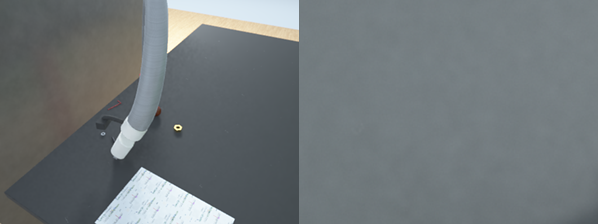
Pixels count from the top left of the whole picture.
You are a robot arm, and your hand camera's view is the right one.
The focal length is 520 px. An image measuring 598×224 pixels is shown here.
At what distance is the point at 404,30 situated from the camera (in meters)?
0.10

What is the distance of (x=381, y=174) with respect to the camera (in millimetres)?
109

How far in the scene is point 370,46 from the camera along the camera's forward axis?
0.352 feet

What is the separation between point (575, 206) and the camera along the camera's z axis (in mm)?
101

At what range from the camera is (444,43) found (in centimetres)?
10.4

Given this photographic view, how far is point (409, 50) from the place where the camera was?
106 millimetres

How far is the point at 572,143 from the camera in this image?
10.0cm

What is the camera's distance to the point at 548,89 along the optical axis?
0.10 meters
